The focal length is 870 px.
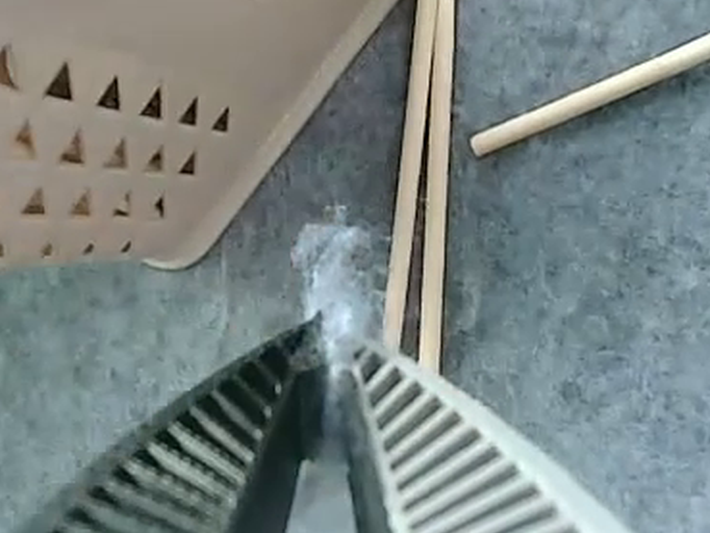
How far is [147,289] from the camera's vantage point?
0.923ft

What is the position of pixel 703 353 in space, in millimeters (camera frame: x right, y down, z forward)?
(85, 21, 214)

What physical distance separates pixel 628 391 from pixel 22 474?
7.98 inches

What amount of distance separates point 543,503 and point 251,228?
7.27 inches

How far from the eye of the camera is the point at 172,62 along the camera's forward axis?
7.69 inches

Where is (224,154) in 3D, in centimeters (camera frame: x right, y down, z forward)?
(-3.7, -3.2, 24.4)

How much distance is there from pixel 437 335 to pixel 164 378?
0.094 meters

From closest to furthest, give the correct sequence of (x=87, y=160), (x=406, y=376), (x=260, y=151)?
1. (x=406, y=376)
2. (x=87, y=160)
3. (x=260, y=151)

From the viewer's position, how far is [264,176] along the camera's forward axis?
26.1 cm

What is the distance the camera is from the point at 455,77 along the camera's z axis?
0.786 ft

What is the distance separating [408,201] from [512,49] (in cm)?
5.0

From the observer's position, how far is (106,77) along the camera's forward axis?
7.18 inches

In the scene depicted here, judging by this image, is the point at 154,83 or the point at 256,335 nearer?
the point at 154,83

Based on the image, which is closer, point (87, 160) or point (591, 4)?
point (87, 160)

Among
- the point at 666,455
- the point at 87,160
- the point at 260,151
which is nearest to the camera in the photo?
the point at 87,160

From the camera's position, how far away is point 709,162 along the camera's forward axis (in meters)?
0.213

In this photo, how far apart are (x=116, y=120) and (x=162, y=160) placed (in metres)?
0.028

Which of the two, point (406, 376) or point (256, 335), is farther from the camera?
point (256, 335)

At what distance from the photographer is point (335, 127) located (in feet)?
0.833

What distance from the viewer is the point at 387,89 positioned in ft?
0.811

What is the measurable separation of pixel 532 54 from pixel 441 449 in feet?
0.506

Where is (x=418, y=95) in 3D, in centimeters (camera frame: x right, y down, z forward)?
(1.7, -4.7, 23.5)

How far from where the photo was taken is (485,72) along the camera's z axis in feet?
0.775
